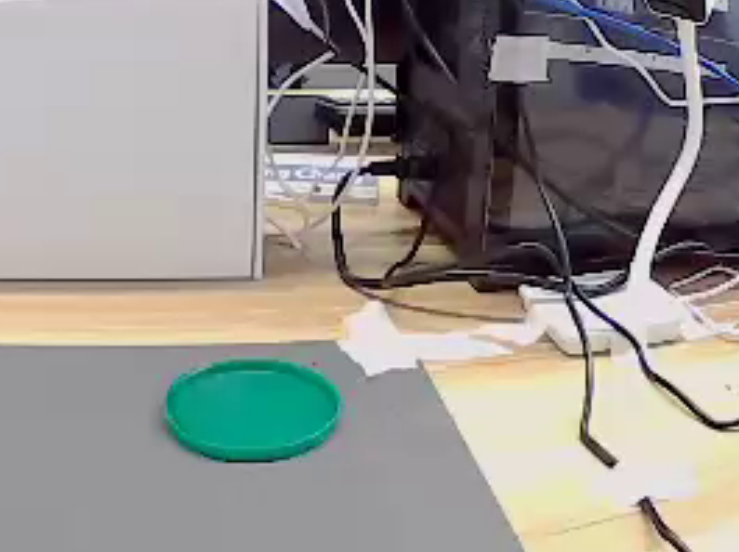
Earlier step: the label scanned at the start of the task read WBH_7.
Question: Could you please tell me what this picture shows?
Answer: The picture shows a shallow, round green dish or lid on a grey mat on a wooden surface, with electronics and cables behind it.

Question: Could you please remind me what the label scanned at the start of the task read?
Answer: The label read WBH_7.

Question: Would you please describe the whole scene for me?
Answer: A shallow, round green object rests on a grey mat that covers part of a light wooden surface. Behind it are a plain pale panel on the left and a dark, box-shaped piece of equipment on the right. Black, white and blue cables run around the equipment, and a white device sits on the wood in front of it.

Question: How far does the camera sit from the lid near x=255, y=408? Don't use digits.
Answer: three hundred eighty-five millimetres

